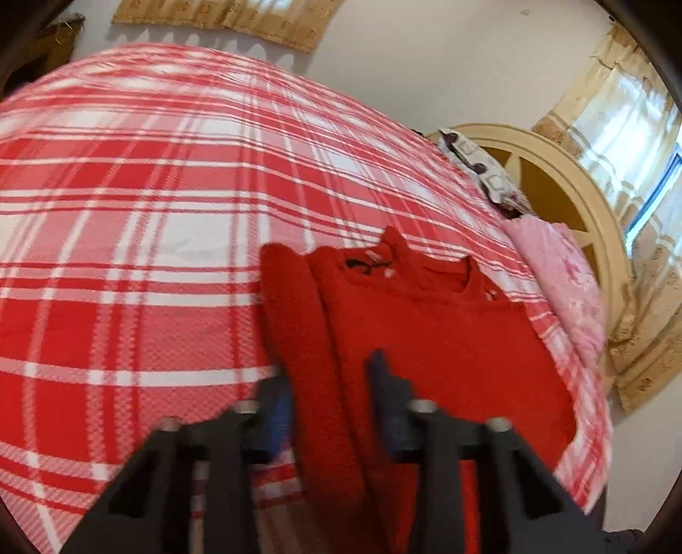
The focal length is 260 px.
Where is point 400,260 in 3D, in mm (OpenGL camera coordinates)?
(57, 25, -215)

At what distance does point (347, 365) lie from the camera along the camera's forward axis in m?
0.11

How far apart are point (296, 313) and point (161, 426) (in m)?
0.08

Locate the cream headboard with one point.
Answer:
[576, 188]

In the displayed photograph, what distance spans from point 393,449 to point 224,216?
0.513 feet

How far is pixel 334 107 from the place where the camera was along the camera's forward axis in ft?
1.85

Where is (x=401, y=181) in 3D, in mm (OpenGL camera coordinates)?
(109, 173, -380)

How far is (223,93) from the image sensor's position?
287mm

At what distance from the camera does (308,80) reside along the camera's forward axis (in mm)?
770

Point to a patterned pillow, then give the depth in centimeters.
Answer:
(482,171), 91.7 centimeters

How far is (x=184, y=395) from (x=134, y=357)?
0.03 metres

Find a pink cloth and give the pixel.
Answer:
(563, 281)

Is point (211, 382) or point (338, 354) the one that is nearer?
point (211, 382)

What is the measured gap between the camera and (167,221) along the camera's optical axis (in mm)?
128

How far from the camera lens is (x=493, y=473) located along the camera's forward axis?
4.9 centimetres

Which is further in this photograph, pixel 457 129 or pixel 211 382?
pixel 457 129

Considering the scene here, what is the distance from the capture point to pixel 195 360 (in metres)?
0.10

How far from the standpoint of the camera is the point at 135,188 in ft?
0.41

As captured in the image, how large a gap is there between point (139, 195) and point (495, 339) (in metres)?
0.32

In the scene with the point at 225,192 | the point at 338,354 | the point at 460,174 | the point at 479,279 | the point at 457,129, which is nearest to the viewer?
the point at 338,354

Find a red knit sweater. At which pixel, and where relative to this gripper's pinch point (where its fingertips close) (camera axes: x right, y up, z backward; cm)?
[448,341], offset (8.4, -0.3, -4.3)
